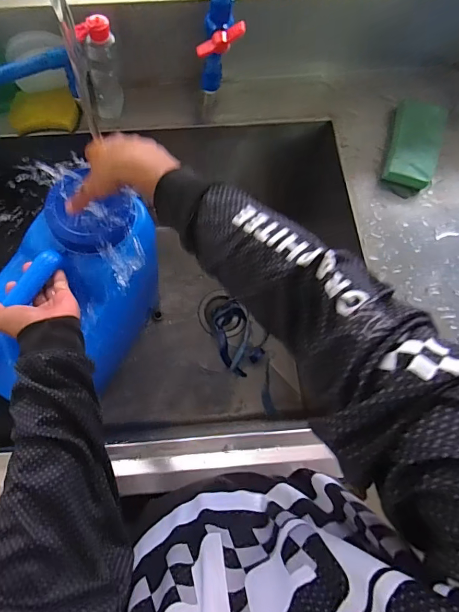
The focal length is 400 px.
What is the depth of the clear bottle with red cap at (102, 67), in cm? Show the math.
Endpoints: (89, 16), (117, 119)
Actual size: about 15.6 cm
Apparent size = sqrt((117 - 89)^2 + (119 - 16)^2) = 107 px
Depth = focal length * actual size / apparent size = 400 * 15.6 / 107 = 58.3 cm
